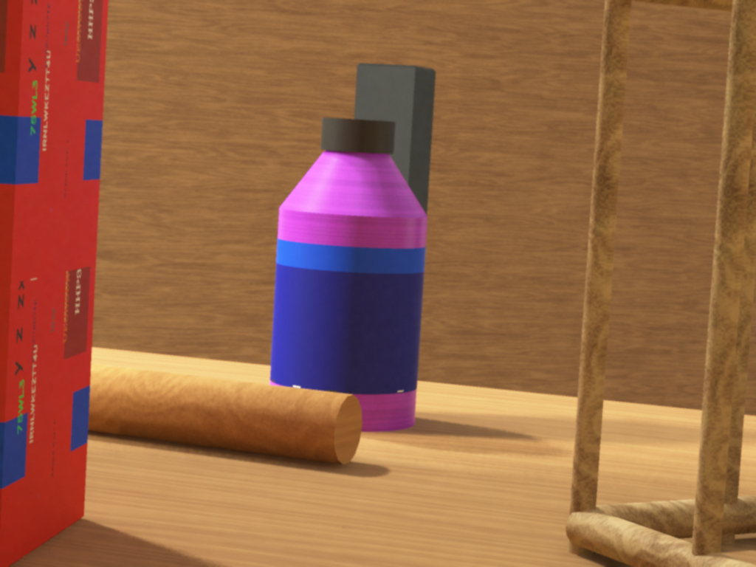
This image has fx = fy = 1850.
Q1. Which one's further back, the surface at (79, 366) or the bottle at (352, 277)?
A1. I'd go with the bottle at (352, 277).

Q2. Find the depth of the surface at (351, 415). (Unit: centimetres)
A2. That's 65.6 cm.

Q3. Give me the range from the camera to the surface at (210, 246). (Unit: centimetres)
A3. Somewhere near 416.8 cm.

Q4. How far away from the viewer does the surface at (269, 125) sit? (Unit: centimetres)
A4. About 418.9 cm.

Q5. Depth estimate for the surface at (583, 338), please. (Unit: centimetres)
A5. It's about 53.5 cm away.

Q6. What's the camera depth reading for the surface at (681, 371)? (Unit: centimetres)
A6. Its depth is about 462.4 cm.

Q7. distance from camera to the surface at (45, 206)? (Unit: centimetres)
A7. 49.0 cm, roughly.

